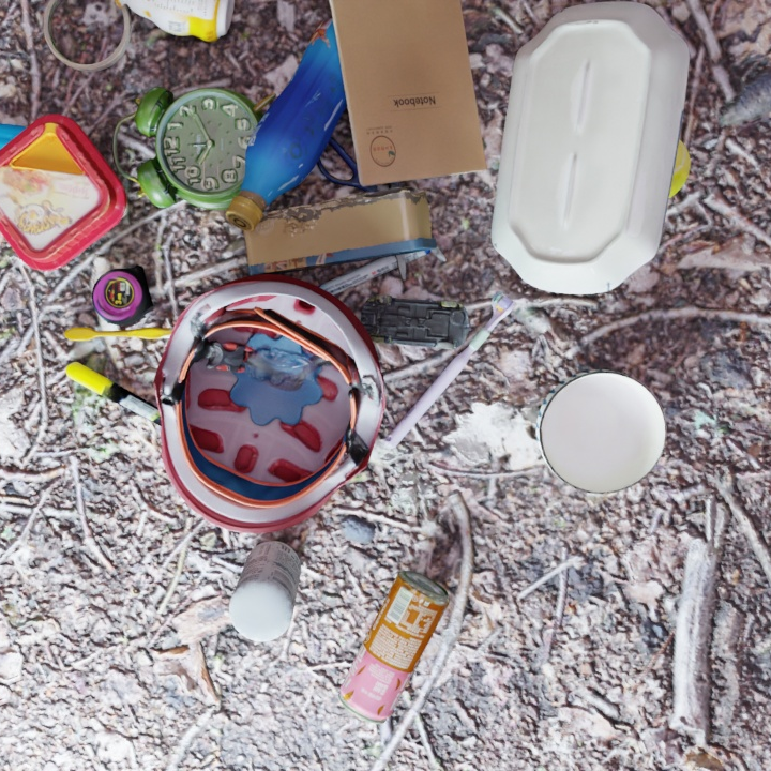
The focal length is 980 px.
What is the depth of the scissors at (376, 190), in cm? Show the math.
Opposite edges: (317, 160), (407, 279)
Actual span parallel to the image plane ≈ 14.5 cm
Apparent span = √((407 − 317)² + (279 − 160)²) = 149 px
Distance from the camera = focal length × actual span / apparent span = 980 × 14.5 / 149 = 95.4 cm
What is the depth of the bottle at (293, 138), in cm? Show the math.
Opposite edges: (336, 38), (227, 220)
Actual span parallel to the image plane ≈ 19.3 cm
Apparent span = √((336 − 227)² + (220 − 38)²) = 212 px
Distance from the camera = focal length × actual span / apparent span = 980 × 19.3 / 212 = 89.2 cm
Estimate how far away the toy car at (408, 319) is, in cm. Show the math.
Opposite edges: (360, 319), (470, 326)
Actual span parallel to the image plane ≈ 10.8 cm
Apparent span = √((470 − 360)² + (326 − 319)²) = 110 px
Distance from the camera = focal length × actual span / apparent span = 980 × 10.8 / 110 = 96.2 cm
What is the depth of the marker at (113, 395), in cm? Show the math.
Opposite edges: (66, 366), (159, 417)
Actual span parallel to the image plane ≈ 10.9 cm
Apparent span = √((159 − 66)² + (417 − 366)²) = 106 px
Distance from the camera = focal length × actual span / apparent span = 980 × 10.9 / 106 = 100.8 cm
